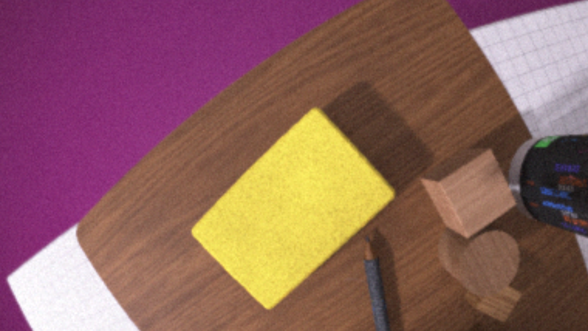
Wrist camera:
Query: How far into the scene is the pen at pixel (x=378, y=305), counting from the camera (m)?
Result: around 0.210 metres
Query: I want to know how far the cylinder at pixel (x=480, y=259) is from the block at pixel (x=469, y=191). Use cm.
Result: around 4.3 centimetres
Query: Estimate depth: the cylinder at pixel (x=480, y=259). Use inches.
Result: around 6.8 inches
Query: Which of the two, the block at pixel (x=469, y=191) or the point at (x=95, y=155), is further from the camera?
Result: the point at (x=95, y=155)
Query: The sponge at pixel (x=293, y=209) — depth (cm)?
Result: around 19.8 centimetres
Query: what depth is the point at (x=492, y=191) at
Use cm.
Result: around 17.4 centimetres
